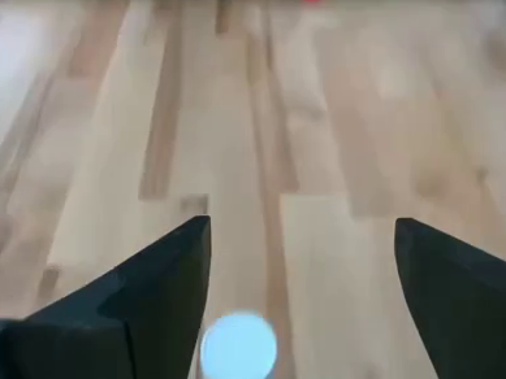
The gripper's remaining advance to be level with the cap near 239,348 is 1.4 centimetres.
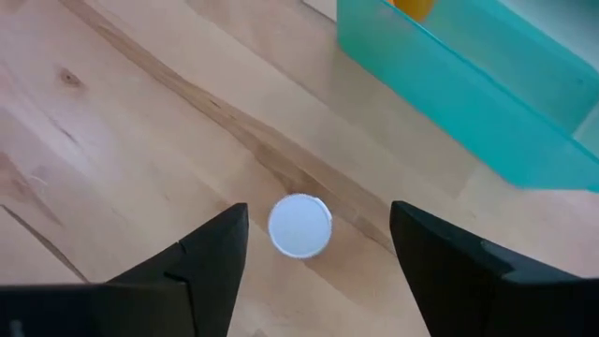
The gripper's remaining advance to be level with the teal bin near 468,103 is 6.2 centimetres.
